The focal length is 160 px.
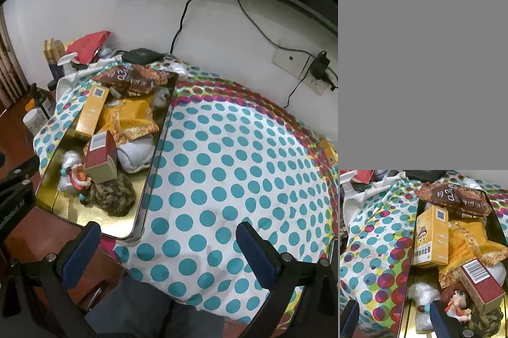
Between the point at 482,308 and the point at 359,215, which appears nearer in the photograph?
the point at 482,308

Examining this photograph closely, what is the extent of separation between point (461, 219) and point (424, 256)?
10.8 cm

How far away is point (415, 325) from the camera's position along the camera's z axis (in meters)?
0.19

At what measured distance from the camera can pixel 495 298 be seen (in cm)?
14.6

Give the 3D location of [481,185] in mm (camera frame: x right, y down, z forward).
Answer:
(193, -220, 443)

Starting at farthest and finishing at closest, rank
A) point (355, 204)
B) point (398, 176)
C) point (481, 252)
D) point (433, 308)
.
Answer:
1. point (398, 176)
2. point (355, 204)
3. point (481, 252)
4. point (433, 308)

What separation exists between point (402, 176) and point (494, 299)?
450 millimetres

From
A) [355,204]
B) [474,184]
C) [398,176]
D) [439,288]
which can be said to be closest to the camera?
[439,288]

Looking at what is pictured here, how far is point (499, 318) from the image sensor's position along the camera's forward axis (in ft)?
0.53

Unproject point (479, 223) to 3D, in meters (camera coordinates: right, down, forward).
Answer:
(0.095, -0.052, 0.247)

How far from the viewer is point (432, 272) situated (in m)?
0.26

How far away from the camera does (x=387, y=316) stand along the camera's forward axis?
0.22 m

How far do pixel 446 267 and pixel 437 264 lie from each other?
0.043 ft

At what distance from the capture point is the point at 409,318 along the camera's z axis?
7.31 inches

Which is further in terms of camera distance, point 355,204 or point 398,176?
point 398,176

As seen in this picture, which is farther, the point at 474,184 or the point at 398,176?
the point at 398,176

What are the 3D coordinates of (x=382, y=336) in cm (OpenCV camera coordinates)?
(-9.4, 20.0, 32.5)

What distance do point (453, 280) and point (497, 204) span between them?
290 mm

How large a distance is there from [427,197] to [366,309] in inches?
8.17

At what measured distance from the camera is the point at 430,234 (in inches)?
8.25

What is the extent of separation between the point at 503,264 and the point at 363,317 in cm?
25.2

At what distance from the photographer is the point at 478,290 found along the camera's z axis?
0.16 metres

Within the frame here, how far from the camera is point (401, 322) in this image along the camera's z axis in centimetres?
16.0
